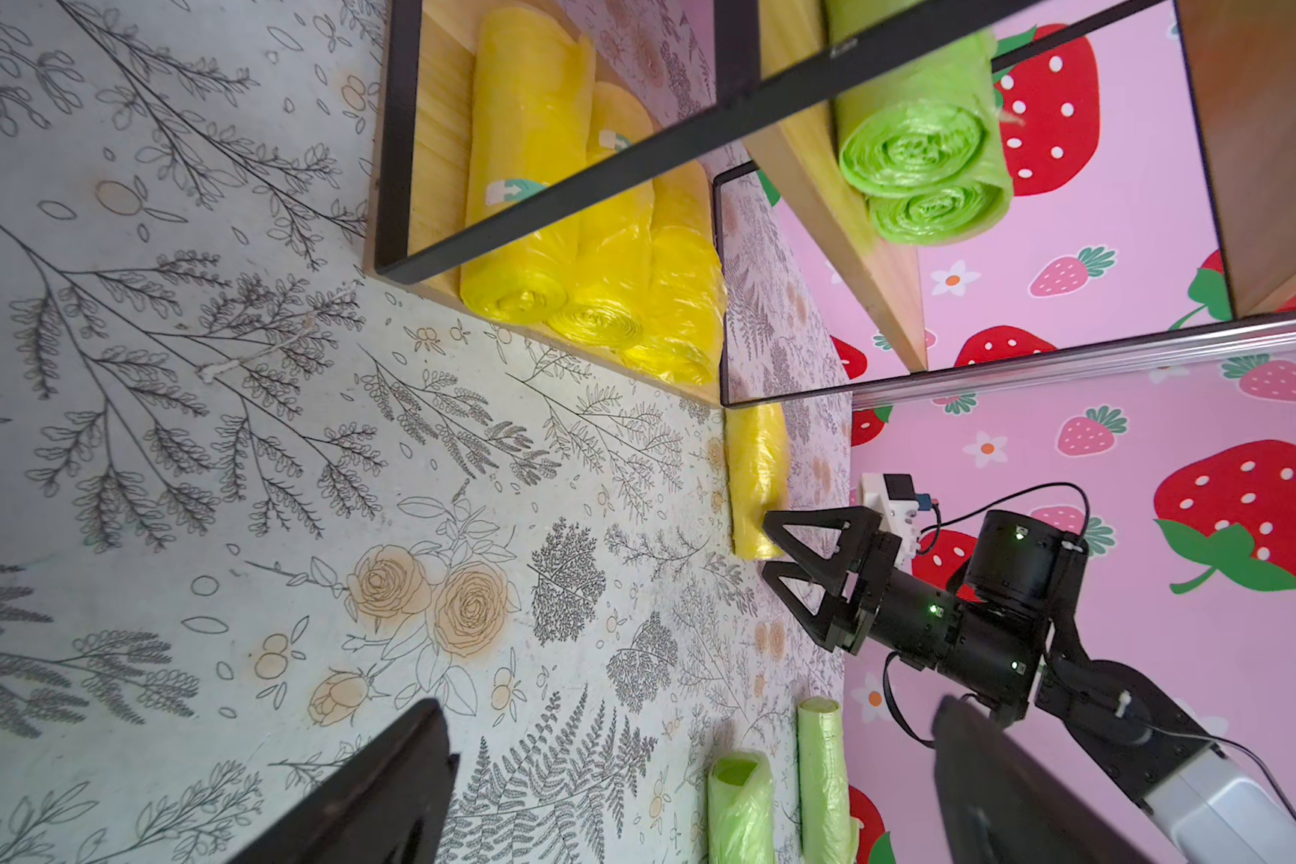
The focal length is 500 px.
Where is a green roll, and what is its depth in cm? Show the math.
Pixel: (741, 775)
Edge pixels: (708, 808), (772, 807)
Apparent span = sqrt((772 - 708)**2 + (808 - 807)**2) = 64 px
Actual span ~ 4.6 cm
Depth = focal length * actual span / apparent span = 500 * 4.6 / 64 = 35.9 cm
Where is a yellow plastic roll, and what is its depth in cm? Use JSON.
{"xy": [531, 64], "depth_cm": 22.4}
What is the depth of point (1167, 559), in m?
0.61
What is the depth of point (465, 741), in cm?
21.8
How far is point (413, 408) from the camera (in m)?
0.21
